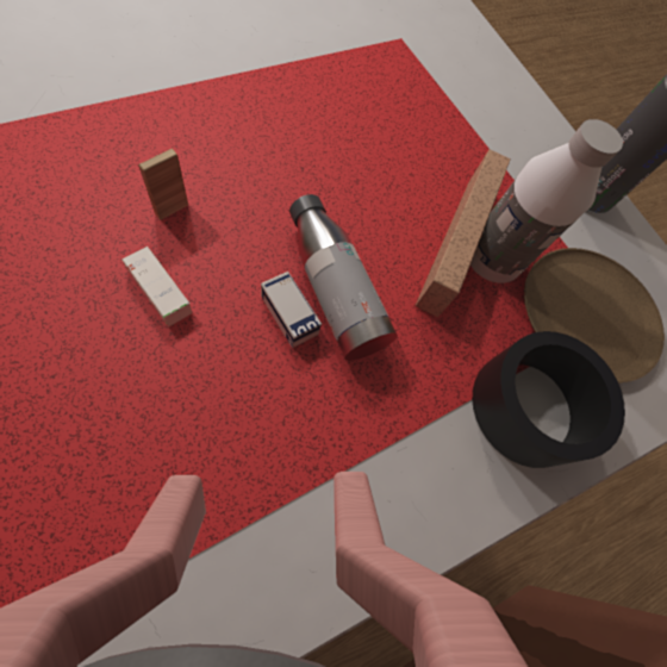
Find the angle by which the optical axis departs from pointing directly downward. Around 25°
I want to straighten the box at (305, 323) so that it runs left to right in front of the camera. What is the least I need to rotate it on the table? Around 58°
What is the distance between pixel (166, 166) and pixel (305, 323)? Around 16 cm
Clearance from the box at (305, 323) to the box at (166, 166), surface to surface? Around 11 cm
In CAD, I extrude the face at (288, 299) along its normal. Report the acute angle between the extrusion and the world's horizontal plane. Around 90°
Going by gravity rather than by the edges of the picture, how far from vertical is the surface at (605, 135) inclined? Around 90°
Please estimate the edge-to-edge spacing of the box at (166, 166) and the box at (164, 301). Around 4 cm
